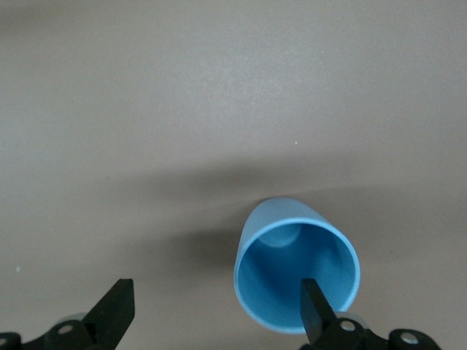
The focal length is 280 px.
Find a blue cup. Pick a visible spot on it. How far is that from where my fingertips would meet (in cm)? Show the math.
Where the fingertips would meet: pixel (218, 284), depth ~ 16.4 cm
Blue cup: pixel (289, 244), depth ~ 28.0 cm
Ahead = object depth - fingertip depth = 28.0 - 16.4 = 11.6 cm
Right of the fingertips ~ 6.3 cm
Down from the fingertips ~ 0.4 cm
Straight-line distance = sqrt(ahead**2 + right**2 + down**2) = sqrt(11.6**2 + 6.3**2 + 0.4**2) = 13.2 cm
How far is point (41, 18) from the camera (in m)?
0.239
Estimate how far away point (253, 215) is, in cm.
24.5
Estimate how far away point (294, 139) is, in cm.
25.7
